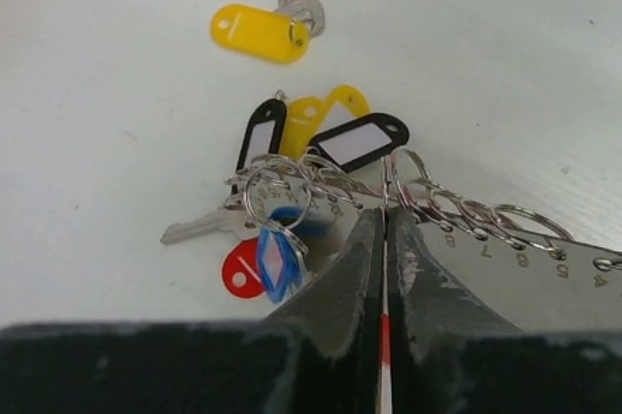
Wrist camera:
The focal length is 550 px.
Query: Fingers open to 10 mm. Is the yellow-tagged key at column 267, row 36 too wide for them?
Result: Yep.
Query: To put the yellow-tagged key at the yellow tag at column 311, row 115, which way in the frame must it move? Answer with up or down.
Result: down
